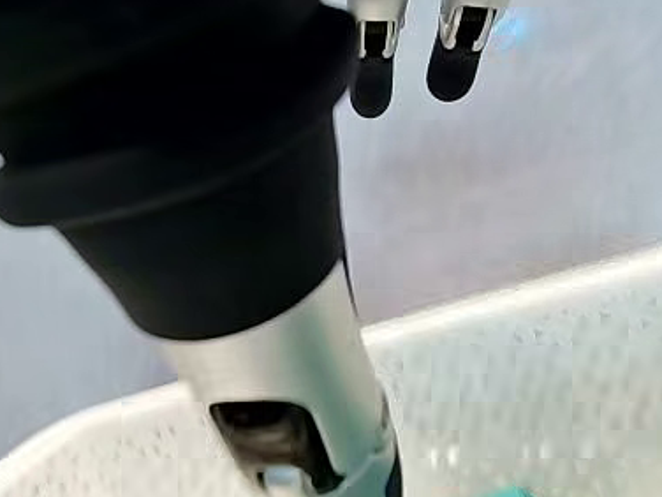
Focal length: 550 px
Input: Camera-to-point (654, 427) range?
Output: 28.4 centimeters
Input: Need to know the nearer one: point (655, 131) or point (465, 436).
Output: point (465, 436)
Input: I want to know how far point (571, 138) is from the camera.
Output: 38.5 centimeters
